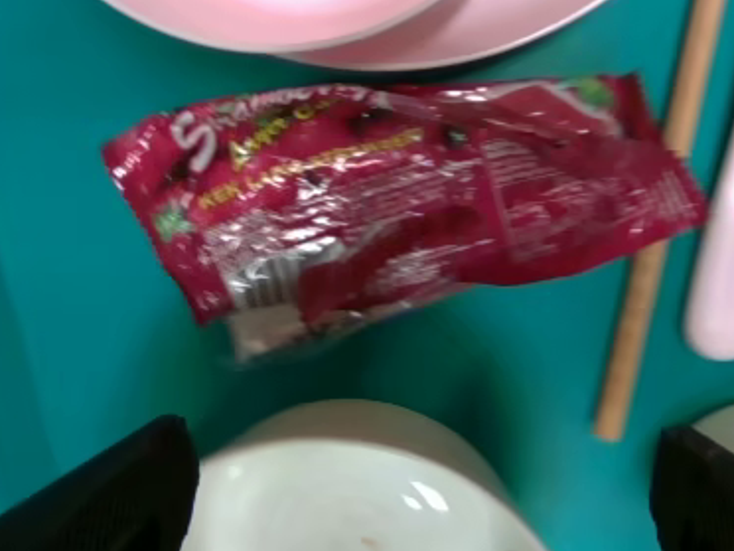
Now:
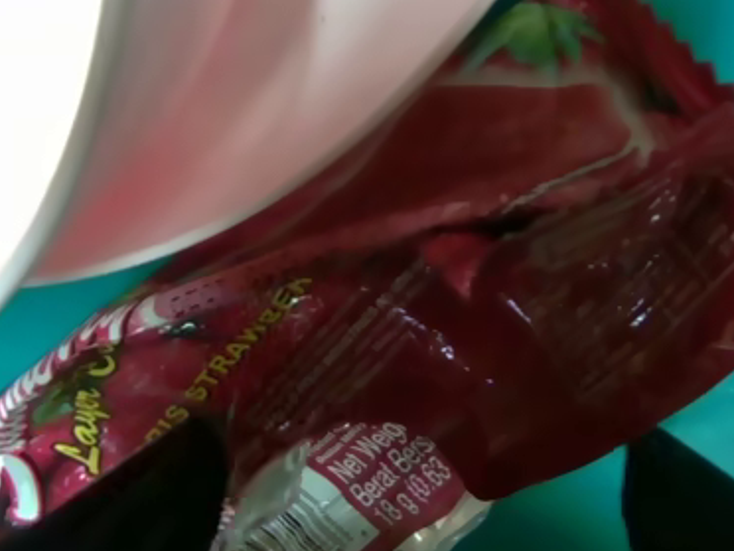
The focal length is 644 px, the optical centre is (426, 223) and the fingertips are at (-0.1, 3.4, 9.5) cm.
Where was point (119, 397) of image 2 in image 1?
[287, 136]
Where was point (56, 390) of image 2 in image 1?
[279, 110]
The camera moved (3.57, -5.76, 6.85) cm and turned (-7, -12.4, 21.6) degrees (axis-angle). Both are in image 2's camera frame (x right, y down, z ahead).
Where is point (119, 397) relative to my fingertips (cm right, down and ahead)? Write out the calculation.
Match in image 1: (287, 136)
Lens distortion: small
Without the rotation = (287, 136) rotated by (7, 12.4, -21.6) degrees = (388, 91)
Shift in y = 91 - 397 = -306 px
Pixels from centre = 91 - 223 = -132 px
Depth = (focal length * move down - pixels from centre * move ahead) / shift = (644 * (-5.76) - (-132) * 6.85) / (-306) = (-3709.44 - (-904.2)) / (-306) = -2805.24 / (-306) = 9.2 cm
Right of the camera = (x - centre x) * depth / focal length = (119 - 426) * 9.2 / 644 = -4.4 cm
Down from the camera = (y - centre y) * depth / focal length = (397 - 223) * 9.2 / 644 = 2.5 cm
Offset = (right, down, depth) - fingertips = (-4.4, 2.5, 9.2) - (-0.1, 3.4, 9.5) = (-4.3, -0.9, -0.3) cm
Between the fingers? maybe
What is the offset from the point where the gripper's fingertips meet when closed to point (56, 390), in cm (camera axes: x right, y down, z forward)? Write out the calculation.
Match in image 1: (279, 110)
Lens distortion: small
Without the rotation = (279, 110) rotated by (7, 12.4, -21.6) degrees = (371, 70)
Shift in y = 70 - 390 = -320 px
Pixels from centre = 70 - 223 = -153 px
Depth = (focal length * move down - pixels from centre * move ahead) / shift = (644 * (-5.76) - (-153) * 6.85) / (-320) = (-3709.44 - (-1048.05)) / (-320) = -2661.39 / (-320) = 8.3 cm
Right of the camera = (x - centre x) * depth / focal length = (56 - 426) * 8.3 / 644 = -4.8 cm
Down from the camera = (y - centre y) * depth / focal length = (390 - 223) * 8.3 / 644 = 2.2 cm
Offset = (right, down, depth) - fingertips = (-4.8, 2.2, 8.3) - (-0.1, 3.4, 9.5) = (-4.7, -1.2, -1.2) cm
Between the fingers? maybe
